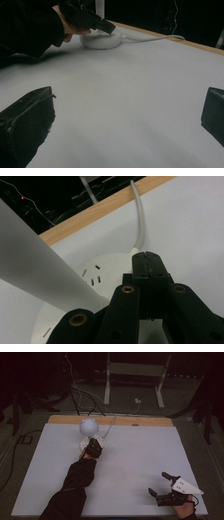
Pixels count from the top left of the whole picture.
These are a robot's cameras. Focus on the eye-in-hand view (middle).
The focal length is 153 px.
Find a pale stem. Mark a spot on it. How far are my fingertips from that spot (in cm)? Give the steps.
Where the fingertips would meet: at (143, 270), depth ~ 11.4 cm
Pale stem: at (26, 263), depth ~ 6.1 cm
Ahead = object depth - fingertip depth = 6.1 - 11.4 = -5.3 cm
Right of the fingertips ~ -5.1 cm
Down from the fingertips ~ -0.6 cm
Distance = sqrt(ahead**2 + right**2 + down**2) = sqrt((-5.3)**2 + (-5.1)**2 + (-0.6)**2) = 7.4 cm
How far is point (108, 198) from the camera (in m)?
0.33
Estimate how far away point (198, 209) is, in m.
0.19
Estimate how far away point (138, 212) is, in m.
0.22
